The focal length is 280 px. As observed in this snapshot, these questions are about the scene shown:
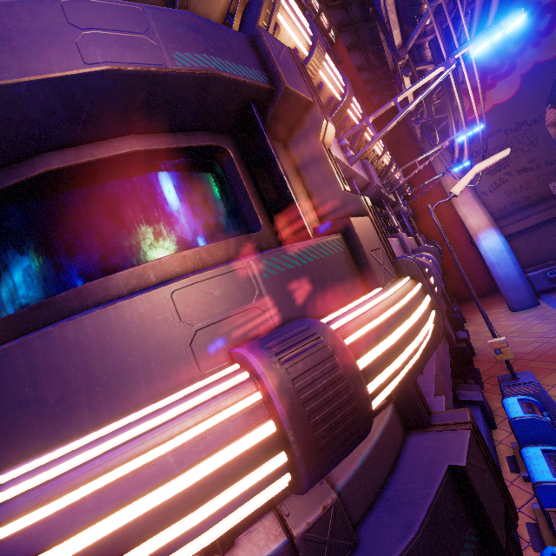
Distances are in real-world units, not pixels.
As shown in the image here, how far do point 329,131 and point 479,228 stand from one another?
15.1m

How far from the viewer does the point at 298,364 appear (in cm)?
148

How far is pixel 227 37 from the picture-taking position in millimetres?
2730

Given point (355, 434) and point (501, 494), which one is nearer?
point (355, 434)

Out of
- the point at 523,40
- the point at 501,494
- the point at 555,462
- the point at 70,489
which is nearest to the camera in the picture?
the point at 70,489

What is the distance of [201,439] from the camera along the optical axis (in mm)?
1291

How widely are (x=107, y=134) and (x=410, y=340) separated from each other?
3.10 metres

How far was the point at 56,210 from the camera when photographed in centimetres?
249

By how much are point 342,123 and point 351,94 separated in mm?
753

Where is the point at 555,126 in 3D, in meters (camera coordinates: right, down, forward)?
(30.80, -16.82, 30.84)

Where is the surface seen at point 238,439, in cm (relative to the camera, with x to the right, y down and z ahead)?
(-19, 78, 134)

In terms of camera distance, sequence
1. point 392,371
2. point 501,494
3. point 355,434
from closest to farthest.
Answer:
1. point 355,434
2. point 392,371
3. point 501,494

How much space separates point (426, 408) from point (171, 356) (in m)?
3.11

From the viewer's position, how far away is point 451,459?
2.59 meters

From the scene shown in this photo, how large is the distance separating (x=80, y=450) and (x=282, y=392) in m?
0.97

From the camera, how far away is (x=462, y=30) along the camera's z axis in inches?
354

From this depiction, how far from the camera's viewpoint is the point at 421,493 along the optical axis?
7.77 feet

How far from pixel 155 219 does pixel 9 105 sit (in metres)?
1.20

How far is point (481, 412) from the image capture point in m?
6.91

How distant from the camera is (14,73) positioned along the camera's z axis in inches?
74.8

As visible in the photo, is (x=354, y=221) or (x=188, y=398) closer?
(x=188, y=398)

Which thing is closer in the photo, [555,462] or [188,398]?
[188,398]

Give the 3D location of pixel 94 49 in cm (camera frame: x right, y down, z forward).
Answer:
(-136, -169, 206)
